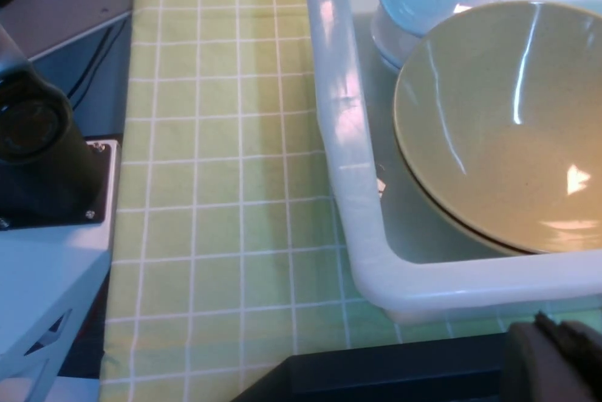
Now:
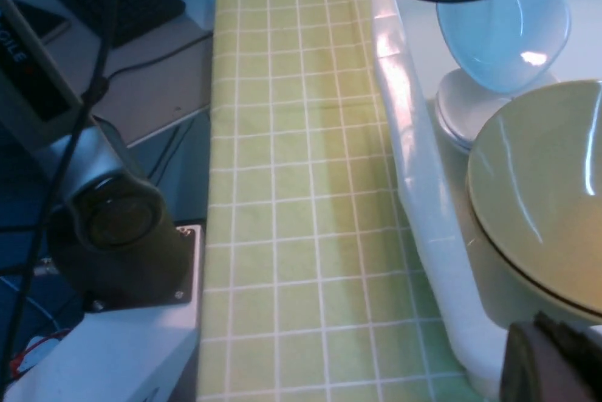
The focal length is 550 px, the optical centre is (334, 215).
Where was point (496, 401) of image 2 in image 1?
[406, 327]
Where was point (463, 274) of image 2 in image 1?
[369, 203]
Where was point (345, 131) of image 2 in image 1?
[278, 44]
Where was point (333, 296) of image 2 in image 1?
[253, 220]
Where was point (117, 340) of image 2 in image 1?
[25, 259]
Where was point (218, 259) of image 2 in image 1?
[134, 177]
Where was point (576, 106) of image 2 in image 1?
[510, 29]
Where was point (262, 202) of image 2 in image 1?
[185, 118]
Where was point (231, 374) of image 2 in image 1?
[144, 296]
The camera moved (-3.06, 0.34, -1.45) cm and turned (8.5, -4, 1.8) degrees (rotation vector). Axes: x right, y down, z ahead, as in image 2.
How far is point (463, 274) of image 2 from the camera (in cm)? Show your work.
Same point in image 1: (369, 203)
Lens distortion: small
Corrected for the turn = (369, 203) rotated by (-8.5, 4, -1.8) degrees = (409, 283)
Parallax in x = 409 − 463 = -54 px
Pixels from centre = 409 − 334 = 75 px
Depth = (focal length × move right − pixels from centre × move ahead) ÷ parallax = (550 × (-3.06) − 75 × (-1.45)) ÷ (-54) = (-1683 − (-108.75)) ÷ (-54) = -1574.25 ÷ (-54) = 29.2 cm
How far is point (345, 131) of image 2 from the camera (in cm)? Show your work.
Same point in image 1: (278, 44)
Lens distortion: small
Corrected for the turn = (278, 44) rotated by (-8.5, 4, -1.8) degrees = (314, 132)
Parallax in x = 314 − 345 = -31 px
Pixels from centre = 314 − 334 = -20 px
Depth = (focal length × move right − pixels from centre × move ahead) ÷ parallax = (550 × (-3.06) − (-20) × (-1.45)) ÷ (-31) = (-1683 − 29) ÷ (-31) = -1712 ÷ (-31) = 55.2 cm
